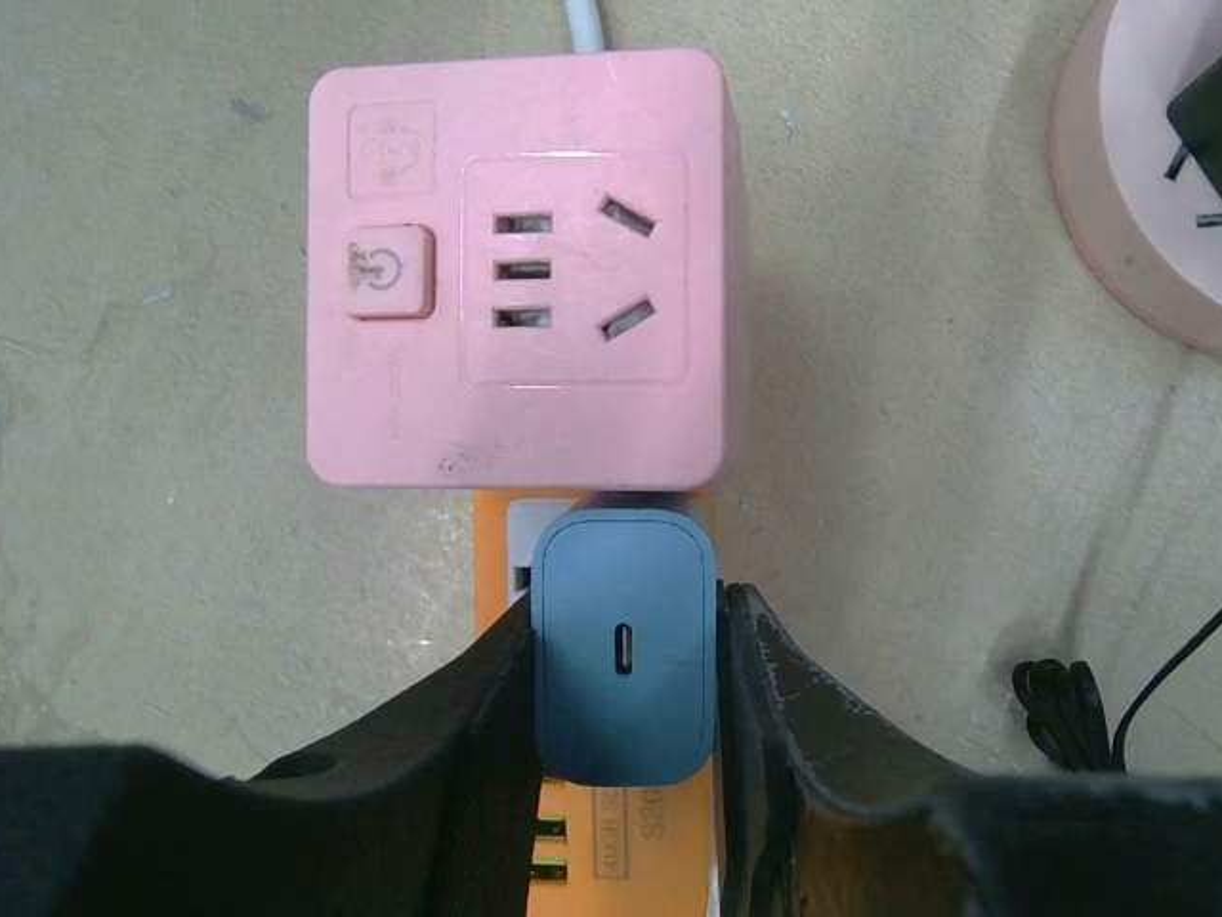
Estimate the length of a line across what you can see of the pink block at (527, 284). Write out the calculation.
Actual size ≈ 5.7 cm
Opposite edges: (527, 60), (527, 486)
Apparent size = 486 - 60 = 426 px
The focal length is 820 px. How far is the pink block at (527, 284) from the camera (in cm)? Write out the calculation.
Depth = focal length × actual size / apparent size = 820 × 5.7 / 426 = 11.0 cm
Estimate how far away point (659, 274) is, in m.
0.107
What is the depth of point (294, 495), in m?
0.211
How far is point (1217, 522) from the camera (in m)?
0.187
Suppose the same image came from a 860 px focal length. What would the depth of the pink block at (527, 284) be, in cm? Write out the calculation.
Depth = focal length × actual size / apparent size = 860 × 5.7 / 426 = 11.5 cm
